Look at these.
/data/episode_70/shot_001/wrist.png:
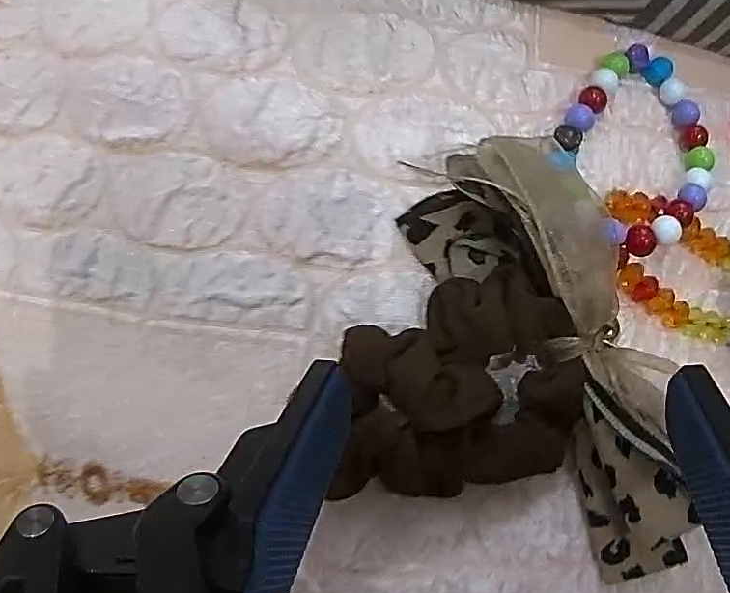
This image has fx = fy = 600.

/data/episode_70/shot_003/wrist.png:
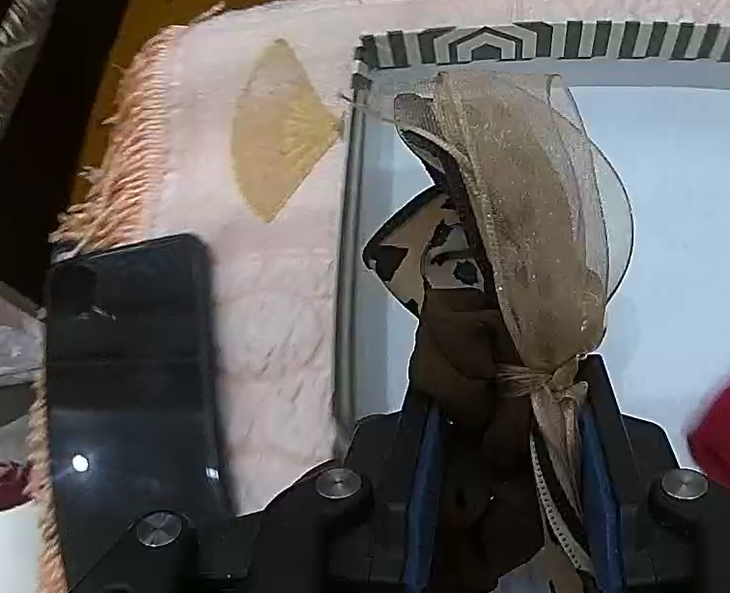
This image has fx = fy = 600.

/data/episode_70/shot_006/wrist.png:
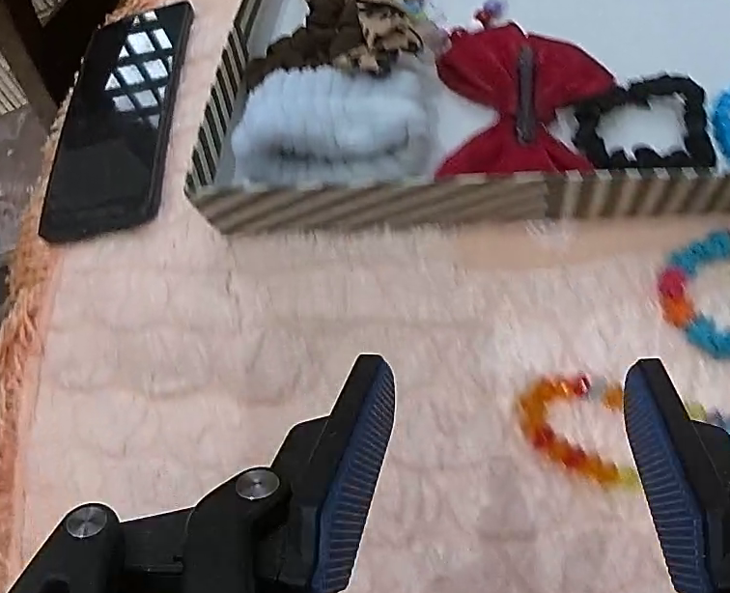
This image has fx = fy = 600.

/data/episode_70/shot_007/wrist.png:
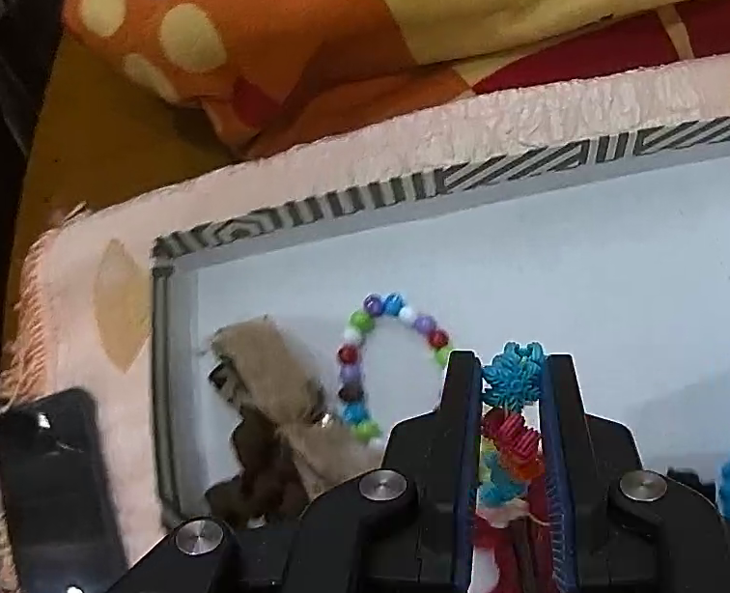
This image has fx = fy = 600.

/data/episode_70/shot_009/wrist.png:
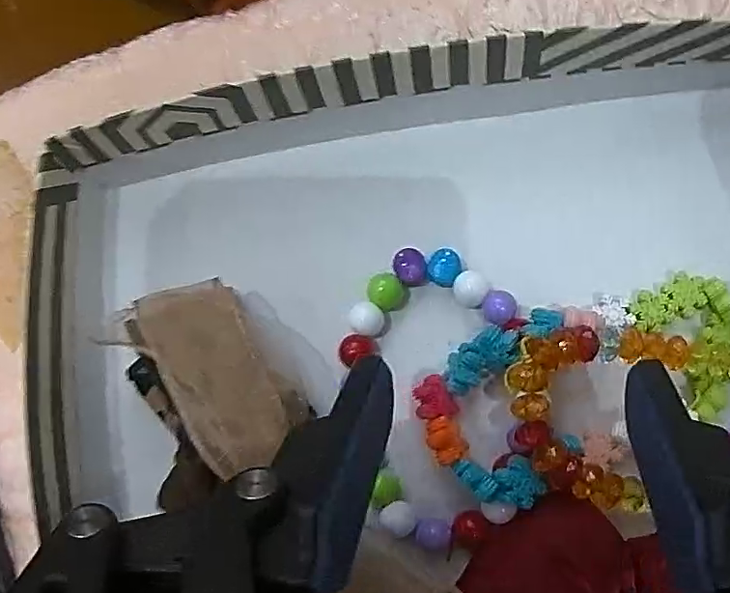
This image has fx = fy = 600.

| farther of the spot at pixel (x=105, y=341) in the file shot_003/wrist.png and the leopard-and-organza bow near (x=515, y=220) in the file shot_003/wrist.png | The spot at pixel (x=105, y=341) in the file shot_003/wrist.png |
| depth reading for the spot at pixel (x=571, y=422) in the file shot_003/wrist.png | 9.7 cm |
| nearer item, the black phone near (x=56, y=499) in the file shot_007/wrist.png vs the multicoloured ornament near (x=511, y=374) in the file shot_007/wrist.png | The multicoloured ornament |
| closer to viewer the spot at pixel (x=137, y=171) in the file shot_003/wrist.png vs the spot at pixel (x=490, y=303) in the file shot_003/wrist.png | The spot at pixel (x=490, y=303) in the file shot_003/wrist.png |
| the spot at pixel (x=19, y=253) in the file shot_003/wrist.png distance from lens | 31.3 cm |
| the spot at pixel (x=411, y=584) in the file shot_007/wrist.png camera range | 6.8 cm |
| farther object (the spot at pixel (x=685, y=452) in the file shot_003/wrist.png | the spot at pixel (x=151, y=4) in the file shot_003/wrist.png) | The spot at pixel (x=151, y=4) in the file shot_003/wrist.png |
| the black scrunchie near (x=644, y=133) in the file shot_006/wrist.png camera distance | 23.6 cm |
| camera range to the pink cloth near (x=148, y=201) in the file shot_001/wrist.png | 16.4 cm |
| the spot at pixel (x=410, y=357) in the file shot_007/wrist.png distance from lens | 26.7 cm |
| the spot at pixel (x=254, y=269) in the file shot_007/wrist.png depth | 30.0 cm |
